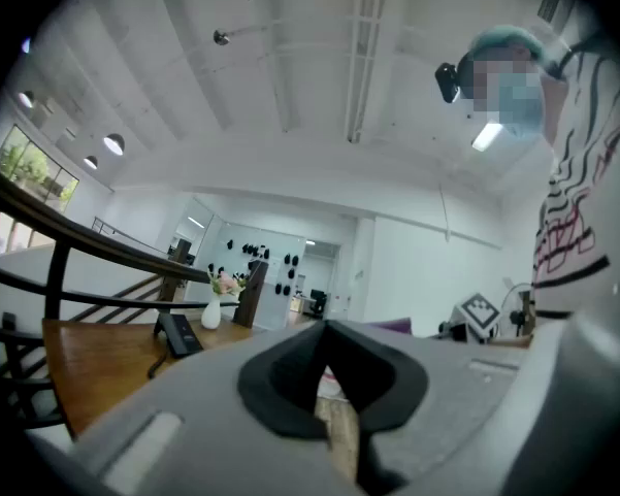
Question: Depth reading at the spot at column 350, row 225?
Answer: Approx. 4.45 m

Question: In this picture, how far from the camera is the spot at column 193, row 149?
Answer: Approx. 2.86 m

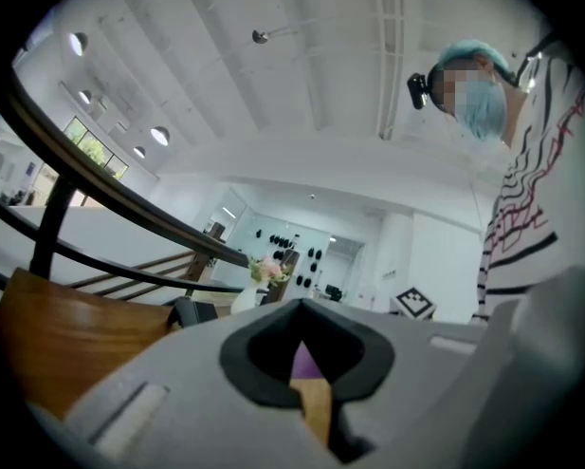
Question: Depth reading at the spot at column 181, row 239?
Answer: Approx. 0.53 m

Question: In this picture, how far from the camera is the spot at column 316, row 242?
Answer: Approx. 3.93 m

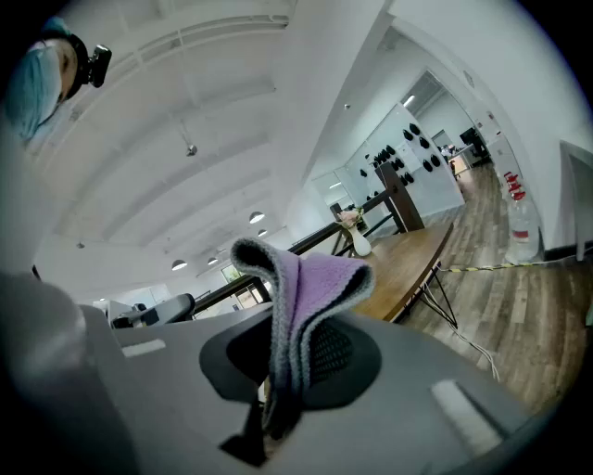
Question: Depth reading at the spot at column 264, row 137?
Answer: Approx. 3.50 m

Question: In this picture, how far from the camera is the spot at column 216, row 144?
Answer: Approx. 2.92 m

